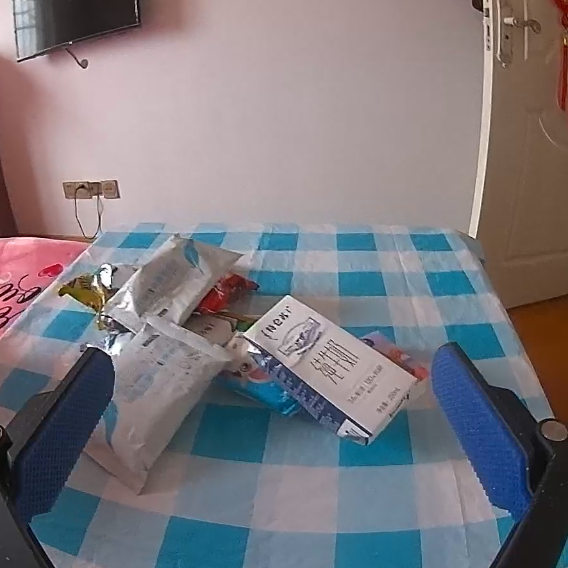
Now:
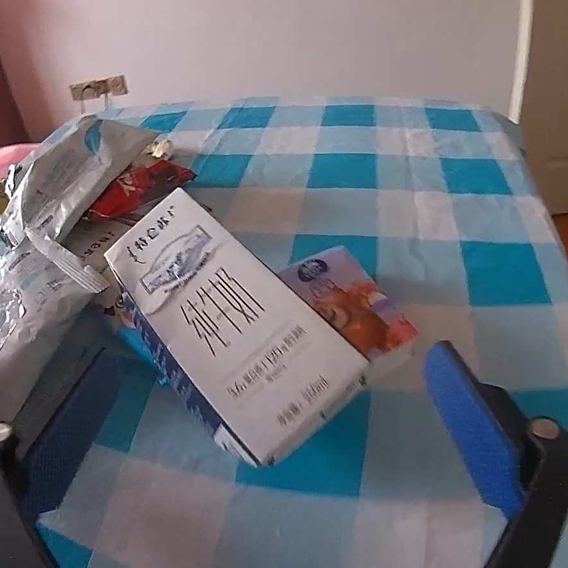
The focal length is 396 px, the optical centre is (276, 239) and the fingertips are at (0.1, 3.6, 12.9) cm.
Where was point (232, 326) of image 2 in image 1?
[343, 368]
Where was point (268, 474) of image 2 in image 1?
[358, 457]
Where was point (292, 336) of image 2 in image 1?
[377, 370]
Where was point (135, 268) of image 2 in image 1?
[271, 343]
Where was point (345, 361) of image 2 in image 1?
[406, 380]
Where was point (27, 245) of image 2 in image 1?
[151, 329]
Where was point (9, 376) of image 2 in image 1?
[163, 419]
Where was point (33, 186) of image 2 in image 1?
[144, 285]
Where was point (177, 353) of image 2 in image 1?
[314, 385]
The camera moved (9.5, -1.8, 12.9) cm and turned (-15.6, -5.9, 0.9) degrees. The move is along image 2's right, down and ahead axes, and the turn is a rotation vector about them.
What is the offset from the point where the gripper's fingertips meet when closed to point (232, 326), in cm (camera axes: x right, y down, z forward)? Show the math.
Same point in image 1: (343, 368)
Lens distortion: small
Corrected for the turn = (343, 368) rotated by (15.6, 5.9, -0.9) degrees = (383, 256)
Disparity in x = 383 - 232 = 151 px
Pixels from centre = 383 - 276 = 107 px
Depth = (focal length * move right - pixels from centre * move ahead) / disparity = (396 * 9.5 - 107 * 12.9) / 151 = (3762 - 1380.3) / 151 = 2381.7 / 151 = 15.8 cm
Right of the camera = (x - centre x) * depth / focal length = (232 - 276) * 15.8 / 396 = -1.8 cm
Down from the camera = (y - centre y) * depth / focal length = (326 - 239) * 15.8 / 396 = 3.5 cm
From the fingertips = (right, down, depth) - fingertips = (-1.8, 3.5, 15.8) - (0.1, 3.6, 12.9) = (-1.9, -0.1, 2.9) cm
Is that point where the fingertips would close? no
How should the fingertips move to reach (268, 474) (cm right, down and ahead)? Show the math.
Same point in image 1: (358, 457)
Lens distortion: too large to triangulate
Depth ~ 15.6 cm
Right of the camera ~ -0.3 cm
Down from the camera ~ 10.6 cm
From the fingertips = (right, down, depth) - fingertips = (-0.3, 10.6, 15.6) - (0.1, 3.6, 12.9) = (-0.4, 7.0, 2.7) cm
Is that point where the fingertips would close? no
